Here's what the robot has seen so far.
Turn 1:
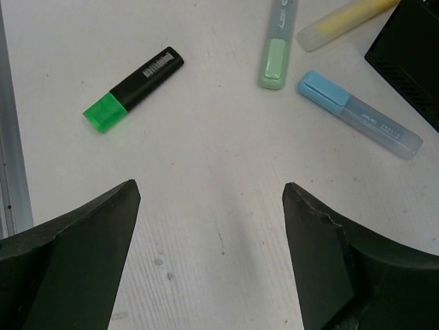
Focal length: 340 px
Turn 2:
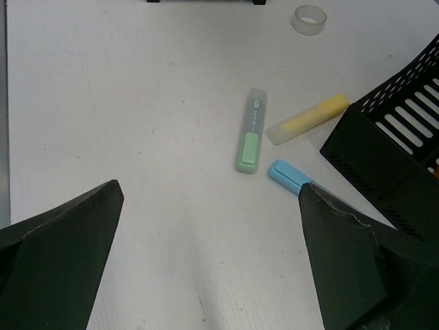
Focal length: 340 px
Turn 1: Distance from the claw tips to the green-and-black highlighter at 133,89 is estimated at 192 mm.
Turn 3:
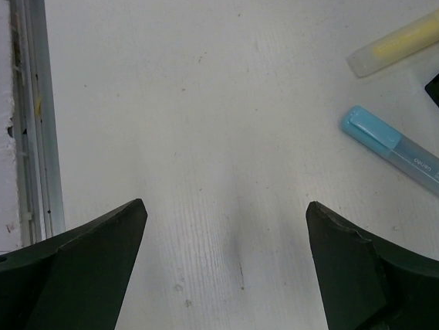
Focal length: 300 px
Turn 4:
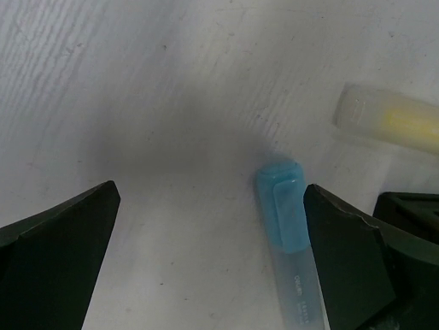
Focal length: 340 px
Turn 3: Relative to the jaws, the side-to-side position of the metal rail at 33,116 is 214 mm to the left.
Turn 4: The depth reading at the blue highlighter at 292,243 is 170 mm.
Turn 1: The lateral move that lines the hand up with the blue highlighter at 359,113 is 124 mm to the right.
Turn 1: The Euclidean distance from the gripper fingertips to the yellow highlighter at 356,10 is 264 mm.
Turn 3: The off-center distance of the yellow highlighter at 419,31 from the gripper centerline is 153 mm to the right.
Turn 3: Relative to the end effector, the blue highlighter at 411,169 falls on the right.
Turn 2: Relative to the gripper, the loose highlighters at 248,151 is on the right.
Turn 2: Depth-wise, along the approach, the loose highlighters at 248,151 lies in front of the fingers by 156 mm.
